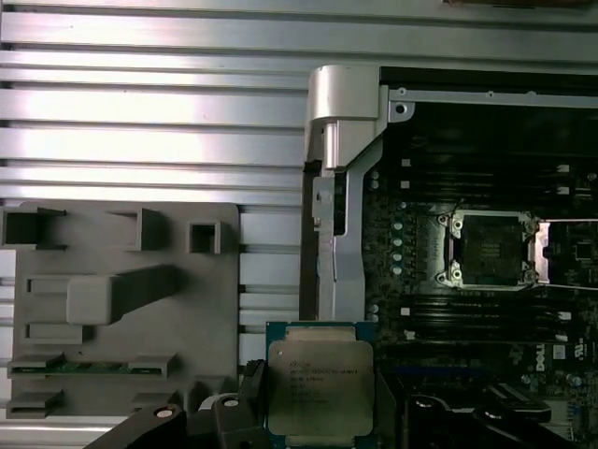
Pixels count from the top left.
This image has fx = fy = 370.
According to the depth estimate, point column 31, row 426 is 35.9 cm from the camera.
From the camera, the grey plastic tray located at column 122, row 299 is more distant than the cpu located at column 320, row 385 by 9.4 cm.
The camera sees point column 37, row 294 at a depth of 35.7 cm.
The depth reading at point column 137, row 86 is 37.4 cm.
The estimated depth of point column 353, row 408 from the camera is 14.9 cm.
